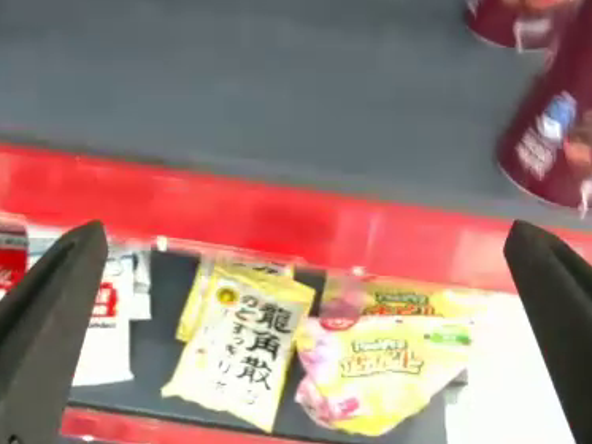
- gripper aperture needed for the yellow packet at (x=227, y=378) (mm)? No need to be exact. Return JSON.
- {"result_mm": 118}
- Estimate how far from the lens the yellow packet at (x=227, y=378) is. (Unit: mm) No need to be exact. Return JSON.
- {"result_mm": 602}
